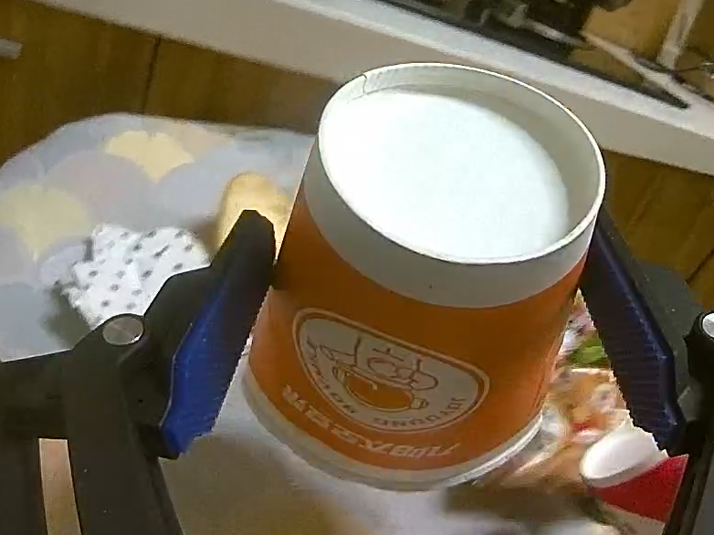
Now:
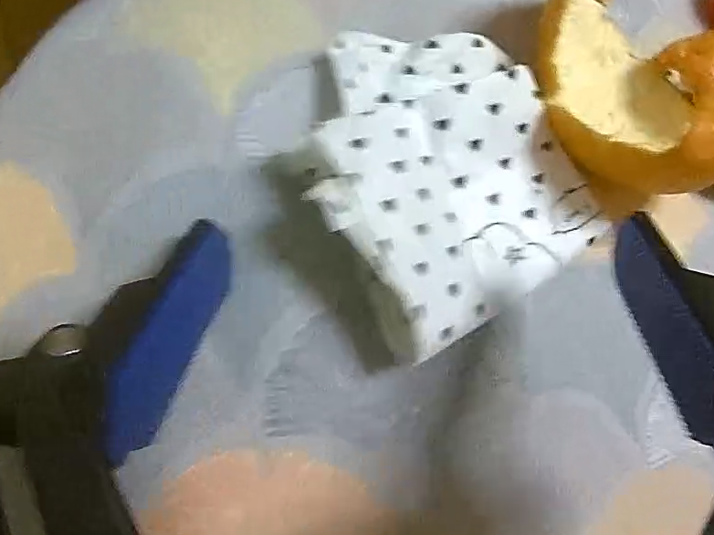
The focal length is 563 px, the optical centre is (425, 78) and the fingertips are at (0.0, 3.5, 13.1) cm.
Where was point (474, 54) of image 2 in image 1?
[175, 240]
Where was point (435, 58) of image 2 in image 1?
[152, 241]
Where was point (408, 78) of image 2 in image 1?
[134, 251]
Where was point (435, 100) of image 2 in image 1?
[145, 261]
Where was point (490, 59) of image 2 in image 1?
[183, 243]
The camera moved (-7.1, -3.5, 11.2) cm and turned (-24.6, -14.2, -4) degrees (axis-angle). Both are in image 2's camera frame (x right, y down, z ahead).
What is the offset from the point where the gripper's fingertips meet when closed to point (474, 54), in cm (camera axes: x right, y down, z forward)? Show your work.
Same point in image 1: (175, 240)
Lens distortion: too large to triangulate
Depth ~ 16.4 cm
Right of the camera = (x - centre x) * depth / focal length = (474 - 425) * 16.4 / 563 = 1.4 cm
Down from the camera = (y - centre y) * depth / focal length = (54 - 78) * 16.4 / 563 = -0.7 cm
From the fingertips = (right, down, depth) - fingertips = (1.4, -0.7, 16.4) - (0.0, 3.5, 13.1) = (1.4, -4.2, 3.3) cm
Between the fingers? no
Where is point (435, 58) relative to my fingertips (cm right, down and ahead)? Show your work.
Same point in image 1: (152, 241)
Lens distortion: too large to triangulate
Depth ~ 16.2 cm
Right of the camera = (x - centre x) * depth / focal length = (435 - 425) * 16.2 / 563 = 0.3 cm
Down from the camera = (y - centre y) * depth / focal length = (58 - 78) * 16.2 / 563 = -0.6 cm
From the fingertips = (right, down, depth) - fingertips = (0.3, -0.6, 16.2) - (0.0, 3.5, 13.1) = (0.3, -4.1, 3.1) cm
Between the fingers? no
